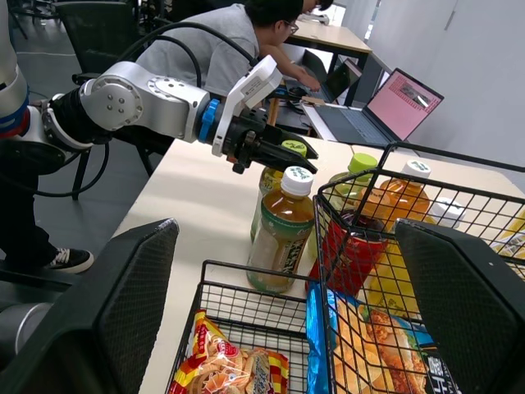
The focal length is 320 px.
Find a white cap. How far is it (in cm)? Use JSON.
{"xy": [298, 180], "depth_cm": 29.6}
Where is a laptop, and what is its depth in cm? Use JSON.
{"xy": [404, 102], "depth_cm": 117.1}
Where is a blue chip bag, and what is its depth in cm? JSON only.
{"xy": [387, 371], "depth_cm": 23.2}
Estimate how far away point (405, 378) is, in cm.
23.0
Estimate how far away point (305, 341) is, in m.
0.331
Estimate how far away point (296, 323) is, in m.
0.341
